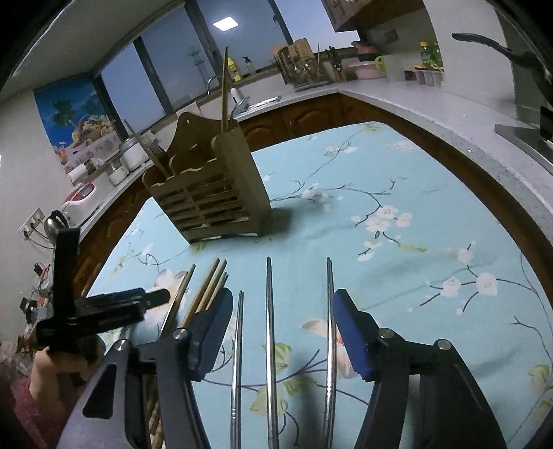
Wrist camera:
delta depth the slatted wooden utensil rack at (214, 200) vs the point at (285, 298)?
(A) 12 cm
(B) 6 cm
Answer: (B) 6 cm
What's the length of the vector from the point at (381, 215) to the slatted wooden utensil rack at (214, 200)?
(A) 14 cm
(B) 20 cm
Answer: (B) 20 cm
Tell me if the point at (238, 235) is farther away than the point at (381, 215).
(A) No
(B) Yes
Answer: (B) Yes
